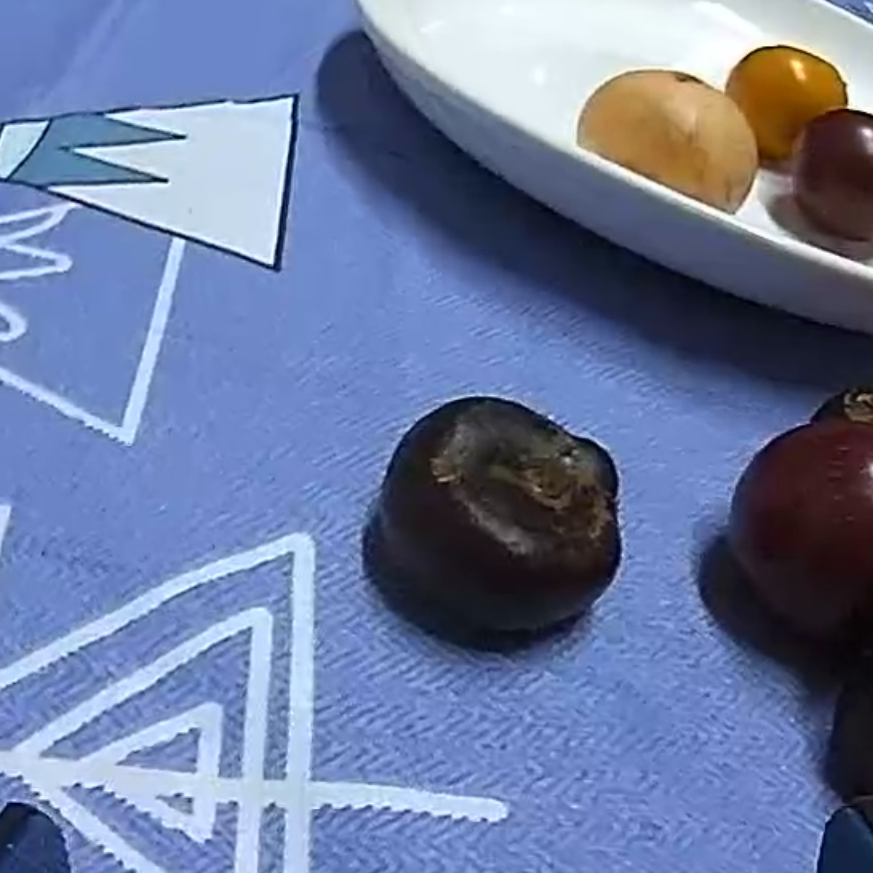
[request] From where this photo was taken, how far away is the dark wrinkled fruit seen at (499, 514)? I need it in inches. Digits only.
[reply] 5.9
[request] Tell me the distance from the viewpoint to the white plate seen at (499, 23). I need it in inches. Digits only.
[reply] 12.4
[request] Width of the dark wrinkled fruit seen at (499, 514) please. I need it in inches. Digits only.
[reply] 1.5
